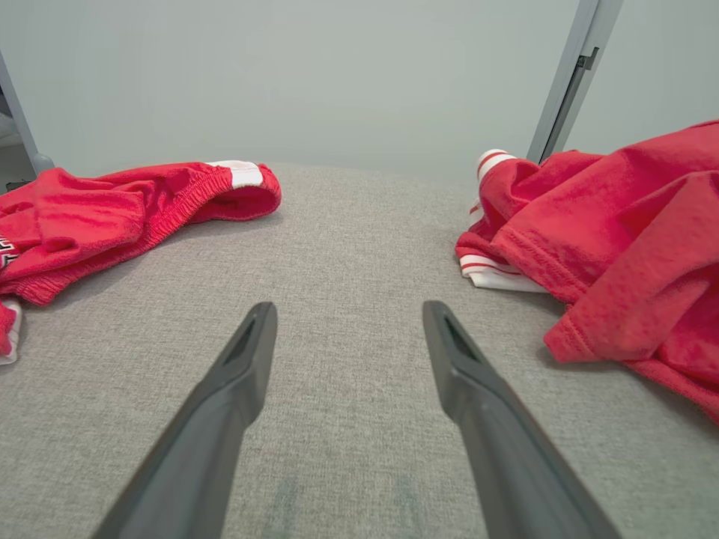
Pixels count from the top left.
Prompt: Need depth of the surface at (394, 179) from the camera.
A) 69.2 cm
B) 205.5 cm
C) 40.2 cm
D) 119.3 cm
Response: C

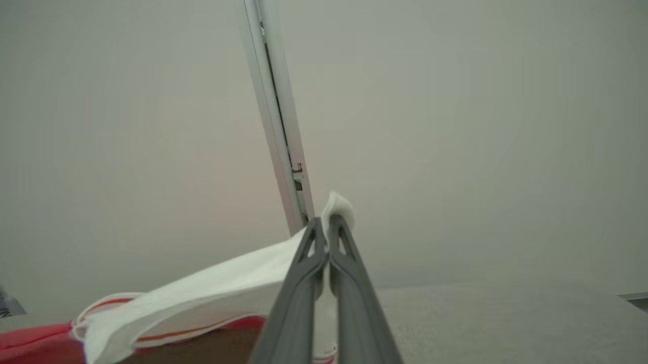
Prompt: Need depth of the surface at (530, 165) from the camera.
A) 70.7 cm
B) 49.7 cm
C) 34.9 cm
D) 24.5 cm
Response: B

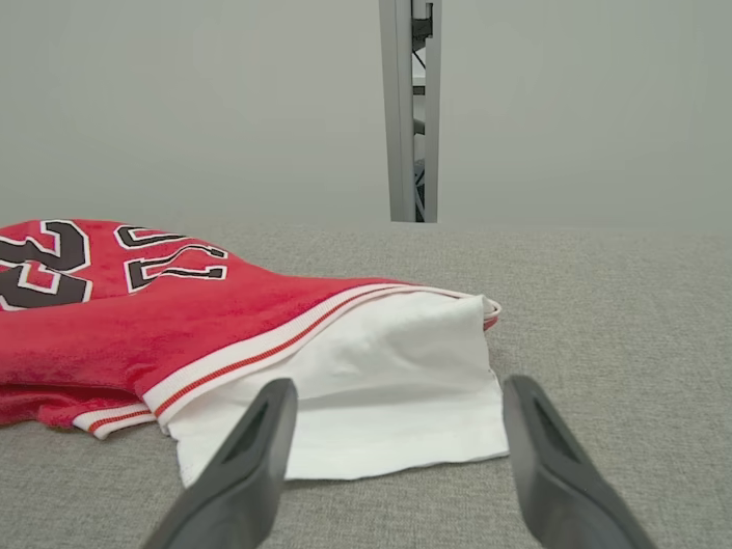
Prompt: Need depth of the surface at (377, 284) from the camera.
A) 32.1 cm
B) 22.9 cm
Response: B

